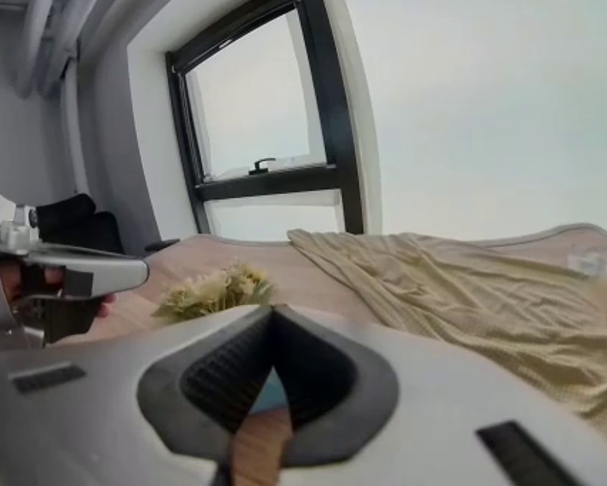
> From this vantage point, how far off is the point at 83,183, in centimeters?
Approximately 93.5cm.
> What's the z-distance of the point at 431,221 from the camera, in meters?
Approximately 0.828m.
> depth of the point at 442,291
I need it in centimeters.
Approximately 34.5cm.
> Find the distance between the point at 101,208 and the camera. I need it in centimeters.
Approximately 114.2cm.
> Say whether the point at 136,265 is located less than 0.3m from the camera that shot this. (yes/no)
Yes.
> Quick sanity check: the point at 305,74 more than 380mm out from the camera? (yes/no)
Yes.
